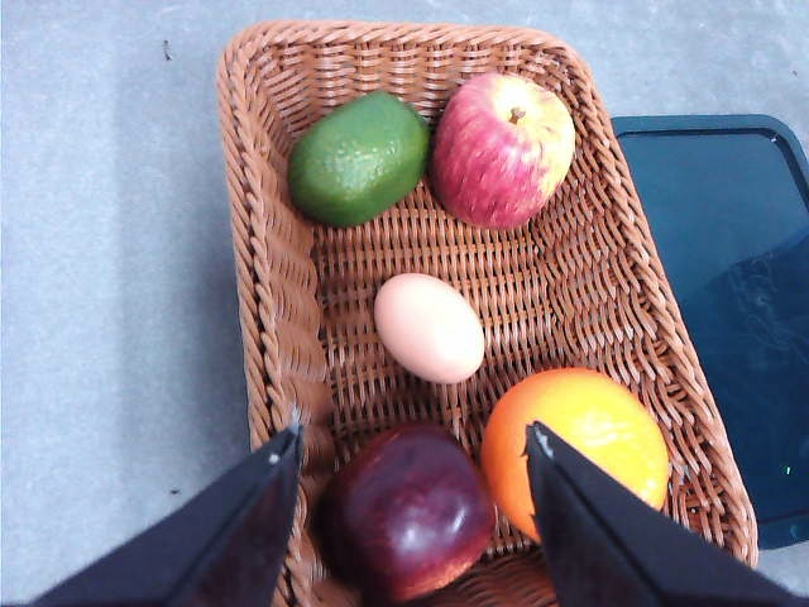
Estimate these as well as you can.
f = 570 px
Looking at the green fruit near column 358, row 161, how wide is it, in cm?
5.2
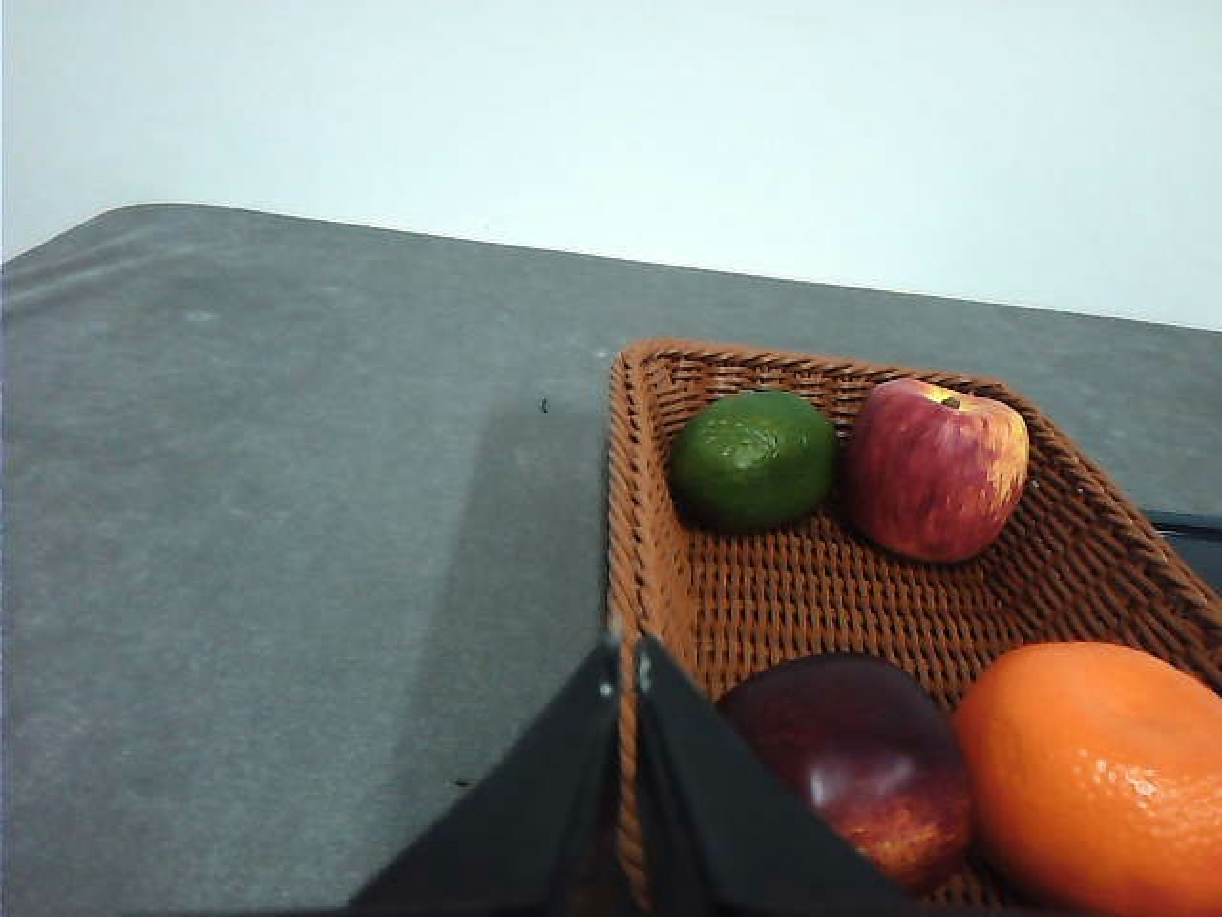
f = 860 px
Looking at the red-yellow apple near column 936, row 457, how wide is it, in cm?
6.8
